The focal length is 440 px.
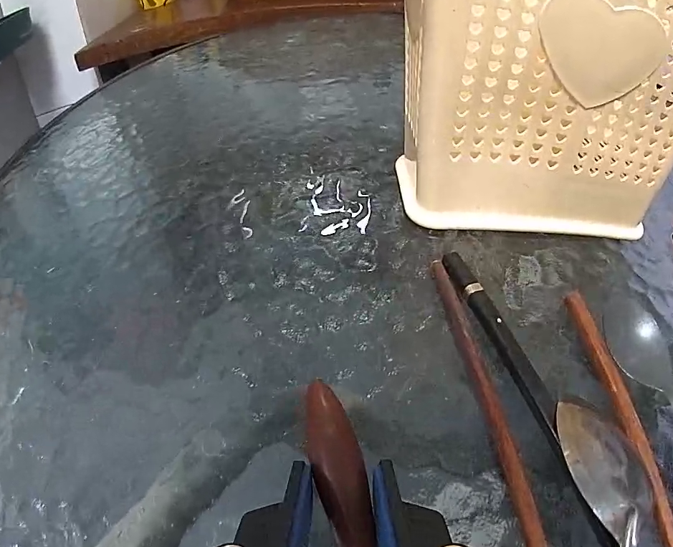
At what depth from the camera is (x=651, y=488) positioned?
0.342ft

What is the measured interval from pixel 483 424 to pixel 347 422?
0.160ft

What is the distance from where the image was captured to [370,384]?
147 mm

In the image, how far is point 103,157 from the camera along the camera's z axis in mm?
279

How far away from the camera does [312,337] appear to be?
162 mm

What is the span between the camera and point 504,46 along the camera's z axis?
0.134m

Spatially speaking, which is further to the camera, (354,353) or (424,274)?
(424,274)

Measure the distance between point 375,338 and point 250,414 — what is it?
0.053m

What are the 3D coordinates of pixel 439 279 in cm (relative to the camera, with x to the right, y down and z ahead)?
(4.2, 0.2, 17.9)

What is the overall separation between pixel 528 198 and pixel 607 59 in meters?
0.077

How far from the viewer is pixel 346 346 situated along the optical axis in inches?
6.24

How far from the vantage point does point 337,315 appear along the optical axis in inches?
6.64

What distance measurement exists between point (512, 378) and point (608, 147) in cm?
11.2

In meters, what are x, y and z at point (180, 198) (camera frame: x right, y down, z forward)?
(-0.084, -0.043, 0.230)

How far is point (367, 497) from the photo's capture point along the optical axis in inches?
4.10

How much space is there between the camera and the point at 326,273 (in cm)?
18.4

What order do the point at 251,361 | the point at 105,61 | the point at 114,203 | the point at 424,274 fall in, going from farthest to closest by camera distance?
the point at 105,61 > the point at 114,203 > the point at 424,274 > the point at 251,361

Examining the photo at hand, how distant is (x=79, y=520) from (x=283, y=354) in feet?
0.315

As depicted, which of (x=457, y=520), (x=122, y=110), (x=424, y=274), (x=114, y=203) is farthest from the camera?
(x=122, y=110)

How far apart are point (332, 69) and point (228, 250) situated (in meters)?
0.241

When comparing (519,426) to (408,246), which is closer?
(519,426)

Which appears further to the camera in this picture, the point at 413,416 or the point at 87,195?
the point at 87,195

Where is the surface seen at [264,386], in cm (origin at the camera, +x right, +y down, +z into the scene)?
(-2.5, 3.9, 14.8)
